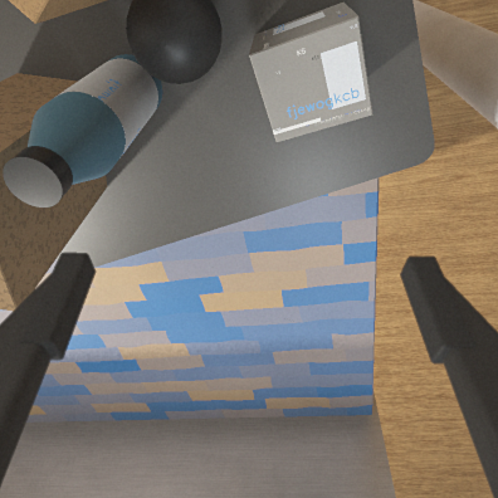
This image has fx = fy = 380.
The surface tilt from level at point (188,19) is 38°.
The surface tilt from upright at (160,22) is 68°.
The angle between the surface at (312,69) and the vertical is 90°.
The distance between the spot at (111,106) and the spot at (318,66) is 13 centimeters.
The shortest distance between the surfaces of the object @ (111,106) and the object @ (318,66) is 9 centimeters.
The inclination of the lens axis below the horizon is 50°.
